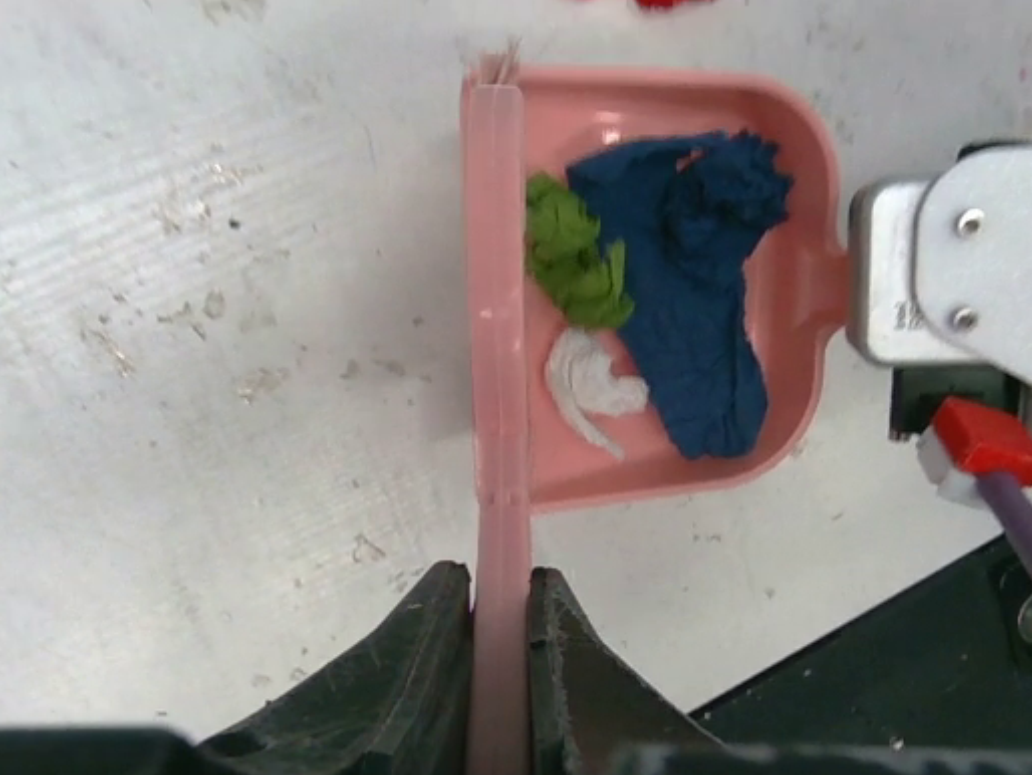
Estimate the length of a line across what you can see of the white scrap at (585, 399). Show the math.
Real size: about 2.4 cm
Edge pixels: (566, 420), (612, 373)
Size in pixels = sqrt((612 - 566)^2 + (420 - 373)^2) = 66 px
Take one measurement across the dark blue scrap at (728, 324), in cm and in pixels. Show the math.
Real size: about 10.9 cm
Edge pixels: (666, 139), (762, 426)
Size in pixels = sqrt((762 - 666)^2 + (426 - 139)^2) = 303 px
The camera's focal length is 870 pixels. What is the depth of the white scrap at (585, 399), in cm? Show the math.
Depth = focal length * real size / size in pixels = 870 * 2.4 / 66 = 31.6 cm
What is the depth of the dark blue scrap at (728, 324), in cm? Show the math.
Depth = focal length * real size / size in pixels = 870 * 10.9 / 303 = 31.3 cm
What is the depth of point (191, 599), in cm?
33.9
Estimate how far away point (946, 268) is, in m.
0.18
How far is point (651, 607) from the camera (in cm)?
40.3
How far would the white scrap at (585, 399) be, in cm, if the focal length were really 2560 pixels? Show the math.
Depth = focal length * real size / size in pixels = 2560 * 2.4 / 66 = 93.1 cm
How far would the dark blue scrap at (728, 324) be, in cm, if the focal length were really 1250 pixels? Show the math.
Depth = focal length * real size / size in pixels = 1250 * 10.9 / 303 = 45.0 cm
